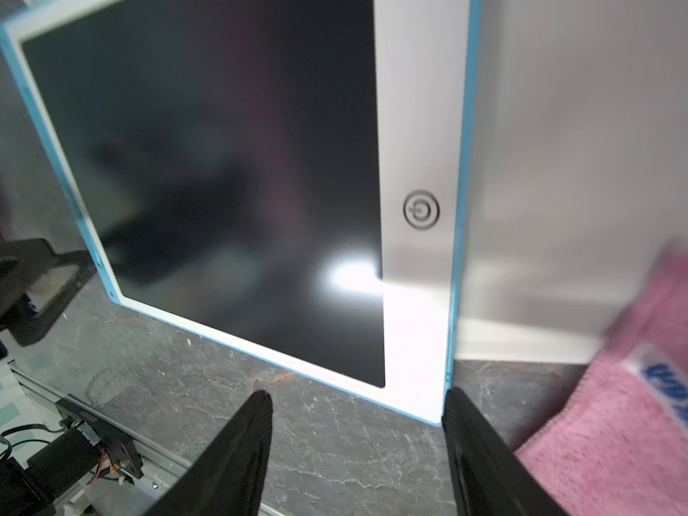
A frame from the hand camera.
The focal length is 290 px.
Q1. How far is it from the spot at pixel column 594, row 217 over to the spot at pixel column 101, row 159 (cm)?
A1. About 23.3cm.

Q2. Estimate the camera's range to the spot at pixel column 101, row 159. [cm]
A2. About 17.0cm.

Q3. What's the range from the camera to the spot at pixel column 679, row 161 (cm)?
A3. About 7.0cm.

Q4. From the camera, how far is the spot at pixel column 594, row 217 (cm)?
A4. About 8.2cm.

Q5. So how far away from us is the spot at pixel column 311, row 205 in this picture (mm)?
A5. About 116mm.

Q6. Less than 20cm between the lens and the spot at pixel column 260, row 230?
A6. Yes.

